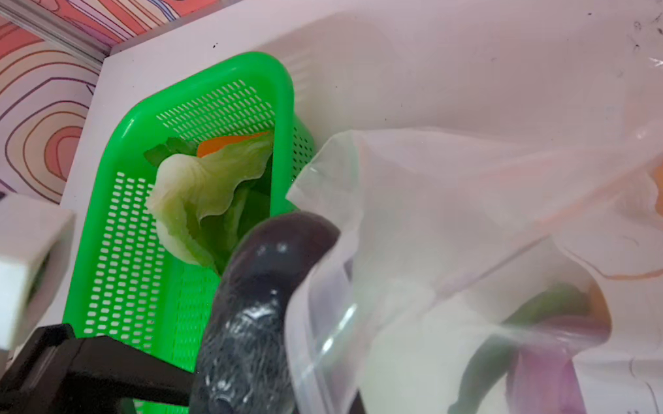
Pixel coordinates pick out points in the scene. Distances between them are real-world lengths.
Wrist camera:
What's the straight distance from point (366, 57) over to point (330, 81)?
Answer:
Roughly 47 mm in a straight line.
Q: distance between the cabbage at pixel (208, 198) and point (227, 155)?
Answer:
Approximately 53 mm.
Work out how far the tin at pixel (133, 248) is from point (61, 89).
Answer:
I can't find the tin in this picture.
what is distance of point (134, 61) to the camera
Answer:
724 mm, roughly.
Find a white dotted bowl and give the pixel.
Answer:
I don't see a white dotted bowl.
